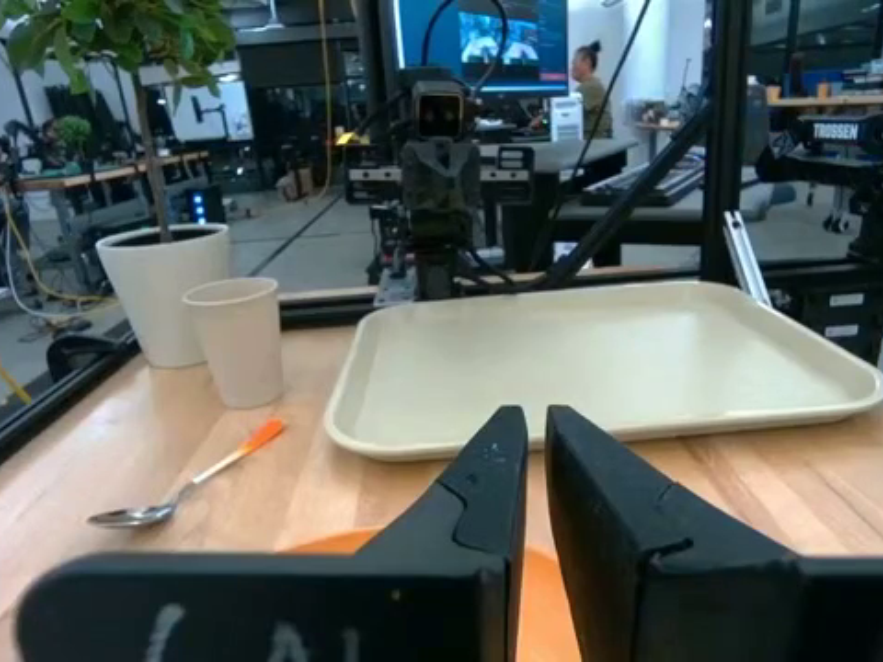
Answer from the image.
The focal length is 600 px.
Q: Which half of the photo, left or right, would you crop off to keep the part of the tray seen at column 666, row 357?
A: left
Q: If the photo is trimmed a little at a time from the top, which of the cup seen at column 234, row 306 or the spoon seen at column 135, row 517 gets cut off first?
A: the cup
